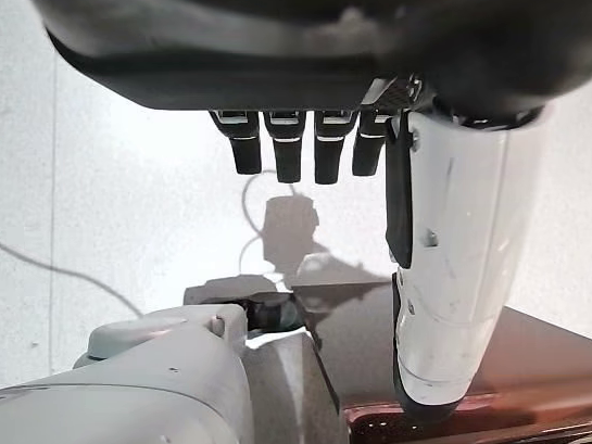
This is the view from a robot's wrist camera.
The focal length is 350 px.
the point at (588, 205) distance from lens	0.675m
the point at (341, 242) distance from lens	0.628m
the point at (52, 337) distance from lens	0.570m
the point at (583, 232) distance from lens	0.666m
